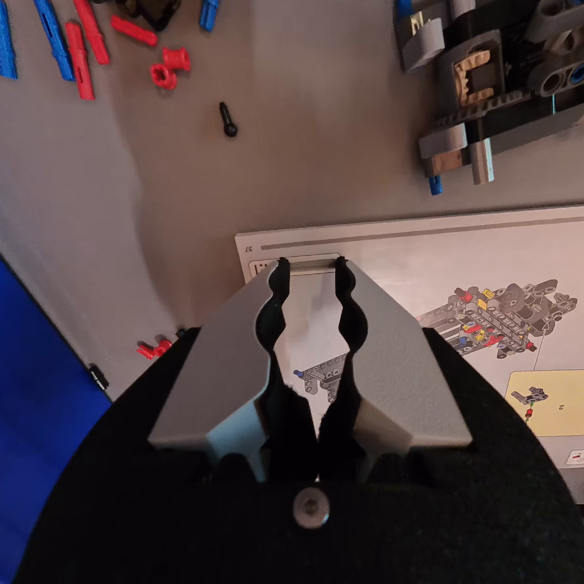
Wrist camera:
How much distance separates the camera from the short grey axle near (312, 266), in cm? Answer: 15.4
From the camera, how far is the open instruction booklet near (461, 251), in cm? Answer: 14.4
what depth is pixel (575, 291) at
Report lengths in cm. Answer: 14.7
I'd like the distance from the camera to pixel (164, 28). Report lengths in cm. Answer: 11.9
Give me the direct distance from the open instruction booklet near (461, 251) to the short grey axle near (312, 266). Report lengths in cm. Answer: 7.5
